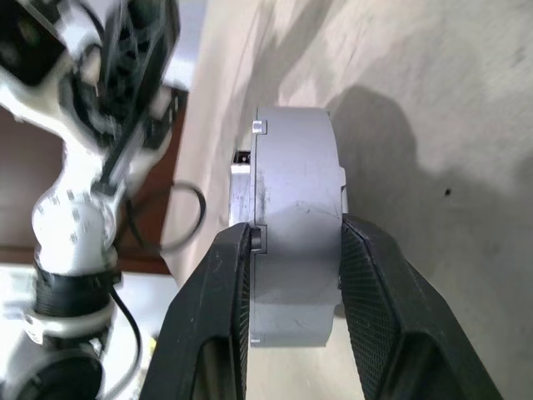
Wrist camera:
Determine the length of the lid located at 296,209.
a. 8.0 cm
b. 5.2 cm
a
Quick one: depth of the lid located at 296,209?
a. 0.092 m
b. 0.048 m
a
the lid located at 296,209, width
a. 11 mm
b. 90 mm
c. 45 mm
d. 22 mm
d
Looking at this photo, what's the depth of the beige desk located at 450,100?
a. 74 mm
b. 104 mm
b
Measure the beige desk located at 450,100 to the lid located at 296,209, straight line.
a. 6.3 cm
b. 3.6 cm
a
